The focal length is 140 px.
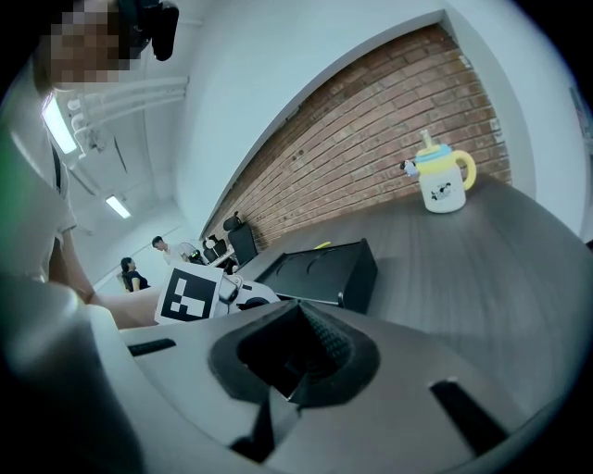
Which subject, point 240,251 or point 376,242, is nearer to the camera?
point 376,242

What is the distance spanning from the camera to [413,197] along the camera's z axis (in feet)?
1.42

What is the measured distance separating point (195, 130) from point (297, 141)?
1.32m

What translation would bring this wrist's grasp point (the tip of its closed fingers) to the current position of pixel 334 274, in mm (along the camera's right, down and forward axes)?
(63, 11, 104)

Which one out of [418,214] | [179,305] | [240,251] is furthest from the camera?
[240,251]

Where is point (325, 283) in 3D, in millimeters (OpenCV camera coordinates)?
(42, 75, 201)

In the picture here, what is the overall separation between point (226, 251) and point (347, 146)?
2381 mm

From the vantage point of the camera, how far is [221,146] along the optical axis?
103.2cm

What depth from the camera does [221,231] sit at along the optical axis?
2.42 meters

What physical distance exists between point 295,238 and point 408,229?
57.9 centimetres

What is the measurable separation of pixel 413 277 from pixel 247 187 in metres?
1.43

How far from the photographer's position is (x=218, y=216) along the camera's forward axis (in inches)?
84.75

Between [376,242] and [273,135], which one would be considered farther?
[273,135]

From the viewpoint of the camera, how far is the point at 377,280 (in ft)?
0.77

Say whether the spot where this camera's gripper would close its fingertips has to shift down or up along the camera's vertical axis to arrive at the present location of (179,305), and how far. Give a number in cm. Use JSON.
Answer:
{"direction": "down", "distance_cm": 2.1}

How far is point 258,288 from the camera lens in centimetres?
20.5

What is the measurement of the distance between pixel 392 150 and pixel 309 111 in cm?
50.4

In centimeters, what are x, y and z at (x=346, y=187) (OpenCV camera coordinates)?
(28.7, -27.1, 77.4)

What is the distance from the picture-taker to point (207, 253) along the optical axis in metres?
2.02

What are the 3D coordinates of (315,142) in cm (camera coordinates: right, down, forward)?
(10.3, -53.9, 73.6)

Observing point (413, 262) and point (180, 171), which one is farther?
point (180, 171)

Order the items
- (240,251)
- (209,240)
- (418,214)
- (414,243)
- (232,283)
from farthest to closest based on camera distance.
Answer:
1. (209,240)
2. (240,251)
3. (418,214)
4. (414,243)
5. (232,283)

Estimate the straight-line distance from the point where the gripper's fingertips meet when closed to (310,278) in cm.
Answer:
13.5

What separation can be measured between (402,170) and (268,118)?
0.79 m

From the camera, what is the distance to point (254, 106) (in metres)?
0.68

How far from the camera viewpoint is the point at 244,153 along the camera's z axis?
3.044ft

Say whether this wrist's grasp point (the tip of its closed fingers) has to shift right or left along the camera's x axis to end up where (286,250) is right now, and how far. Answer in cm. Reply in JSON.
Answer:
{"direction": "left", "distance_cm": 4.8}
